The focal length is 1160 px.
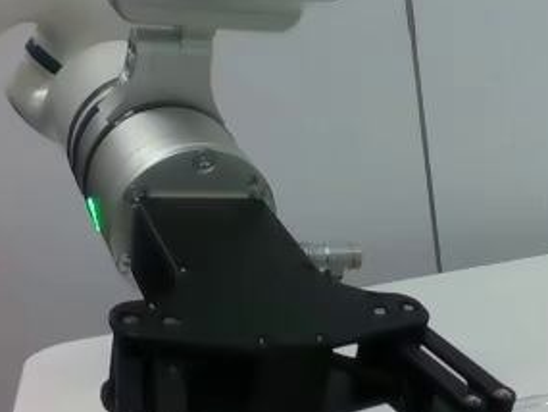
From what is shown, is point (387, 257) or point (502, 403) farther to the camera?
point (387, 257)

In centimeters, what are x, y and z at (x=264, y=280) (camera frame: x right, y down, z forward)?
(-0.3, 2.3, 37.2)

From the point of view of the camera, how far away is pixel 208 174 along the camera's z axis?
42.9 centimetres

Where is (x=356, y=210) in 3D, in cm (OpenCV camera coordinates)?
(6.5, 0.4, 92.0)

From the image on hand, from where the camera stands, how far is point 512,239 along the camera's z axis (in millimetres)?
917

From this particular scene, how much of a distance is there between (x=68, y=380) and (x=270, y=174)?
253 mm

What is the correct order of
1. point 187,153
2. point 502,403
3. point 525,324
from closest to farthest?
point 502,403, point 187,153, point 525,324

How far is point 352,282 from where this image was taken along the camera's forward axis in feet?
3.061

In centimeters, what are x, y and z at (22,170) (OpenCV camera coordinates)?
(-19.4, -2.8, 92.7)

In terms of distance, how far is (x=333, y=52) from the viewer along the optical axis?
35.09 inches

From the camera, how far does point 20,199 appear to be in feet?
3.061

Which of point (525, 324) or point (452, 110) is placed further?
point (452, 110)

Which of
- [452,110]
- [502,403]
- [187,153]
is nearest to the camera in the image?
[502,403]

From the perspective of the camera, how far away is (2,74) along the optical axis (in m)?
0.908

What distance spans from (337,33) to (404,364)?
560 mm

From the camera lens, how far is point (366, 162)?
0.910 meters

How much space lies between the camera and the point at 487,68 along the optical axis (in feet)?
2.910

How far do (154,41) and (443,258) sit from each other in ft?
1.693

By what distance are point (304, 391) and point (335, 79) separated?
56.9 centimetres

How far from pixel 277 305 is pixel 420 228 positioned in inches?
22.58

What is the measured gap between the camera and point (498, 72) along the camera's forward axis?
88.7 cm

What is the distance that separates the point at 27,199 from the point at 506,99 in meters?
0.382

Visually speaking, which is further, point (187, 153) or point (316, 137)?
point (316, 137)
